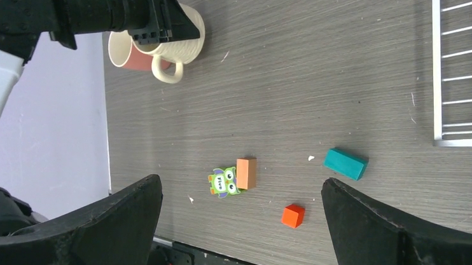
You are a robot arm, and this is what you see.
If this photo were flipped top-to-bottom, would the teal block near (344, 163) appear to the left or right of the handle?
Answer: right
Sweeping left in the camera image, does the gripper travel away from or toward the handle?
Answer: toward
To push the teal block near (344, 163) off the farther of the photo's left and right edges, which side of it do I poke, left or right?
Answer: right
